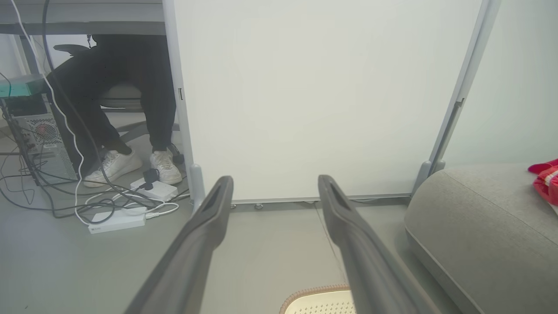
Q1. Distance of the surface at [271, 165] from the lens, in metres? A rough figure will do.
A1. 0.84 metres

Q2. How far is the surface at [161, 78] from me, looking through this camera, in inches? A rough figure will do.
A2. 40 inches

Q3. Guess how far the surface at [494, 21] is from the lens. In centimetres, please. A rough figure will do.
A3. 68 centimetres

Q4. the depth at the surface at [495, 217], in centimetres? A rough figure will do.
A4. 45 centimetres

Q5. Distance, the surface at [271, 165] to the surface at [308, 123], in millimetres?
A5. 213 millimetres

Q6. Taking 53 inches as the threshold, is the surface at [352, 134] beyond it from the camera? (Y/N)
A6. N

